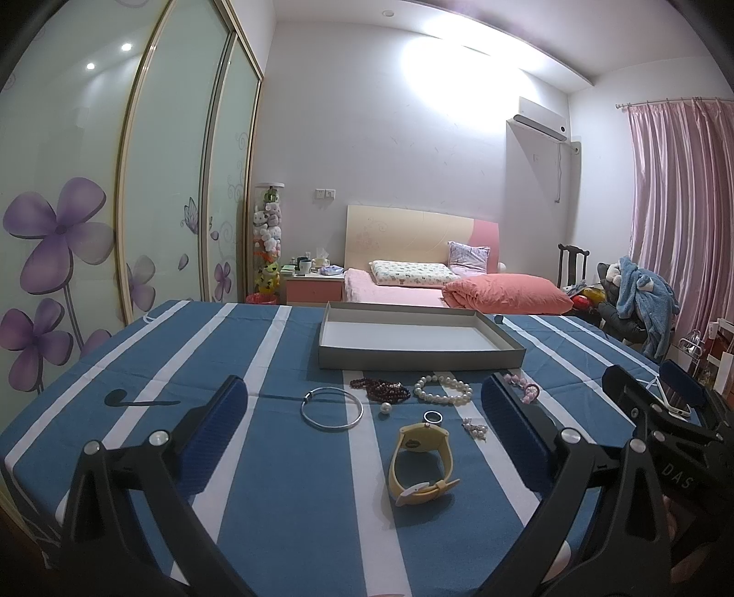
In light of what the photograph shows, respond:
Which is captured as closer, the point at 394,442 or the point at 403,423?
the point at 394,442

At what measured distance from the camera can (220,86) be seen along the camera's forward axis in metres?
1.169

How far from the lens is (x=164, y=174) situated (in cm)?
93.9

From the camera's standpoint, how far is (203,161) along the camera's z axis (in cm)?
130.5

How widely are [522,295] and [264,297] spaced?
1829mm

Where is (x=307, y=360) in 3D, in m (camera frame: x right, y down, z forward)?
(-0.087, 0.089, 0.404)

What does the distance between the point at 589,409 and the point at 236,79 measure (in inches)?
93.79

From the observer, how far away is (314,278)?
2.138m

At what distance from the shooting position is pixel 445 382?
1.202ft

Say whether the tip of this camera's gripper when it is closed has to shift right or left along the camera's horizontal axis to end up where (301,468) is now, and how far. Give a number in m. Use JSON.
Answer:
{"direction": "left", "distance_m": 0.057}

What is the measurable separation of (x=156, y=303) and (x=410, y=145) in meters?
2.315

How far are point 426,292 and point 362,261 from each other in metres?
0.691

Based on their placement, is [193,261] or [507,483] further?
[193,261]

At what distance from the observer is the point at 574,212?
2.551 m

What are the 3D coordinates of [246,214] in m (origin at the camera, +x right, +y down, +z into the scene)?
(-1.023, -0.725, 2.181)

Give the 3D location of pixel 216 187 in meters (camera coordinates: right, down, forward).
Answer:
(-0.961, -0.722, 1.525)

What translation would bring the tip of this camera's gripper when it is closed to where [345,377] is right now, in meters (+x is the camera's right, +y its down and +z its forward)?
(-0.028, 0.069, 0.237)

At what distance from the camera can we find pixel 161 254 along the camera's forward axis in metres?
1.028

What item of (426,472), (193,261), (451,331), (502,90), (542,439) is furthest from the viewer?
(502,90)

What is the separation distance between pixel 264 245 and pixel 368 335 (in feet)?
6.219

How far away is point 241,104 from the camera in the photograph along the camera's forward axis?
1610 millimetres

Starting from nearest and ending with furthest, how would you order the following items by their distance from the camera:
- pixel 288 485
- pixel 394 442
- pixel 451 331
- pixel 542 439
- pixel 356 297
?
pixel 542 439 → pixel 288 485 → pixel 394 442 → pixel 451 331 → pixel 356 297

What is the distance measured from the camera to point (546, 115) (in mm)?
2126

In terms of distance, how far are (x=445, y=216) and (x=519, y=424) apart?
8.403 feet

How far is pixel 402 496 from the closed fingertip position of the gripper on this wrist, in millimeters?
122

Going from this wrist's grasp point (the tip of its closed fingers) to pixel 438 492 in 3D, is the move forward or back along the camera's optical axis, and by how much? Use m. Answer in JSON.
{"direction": "forward", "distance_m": 0.048}

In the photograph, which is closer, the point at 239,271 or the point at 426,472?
the point at 426,472
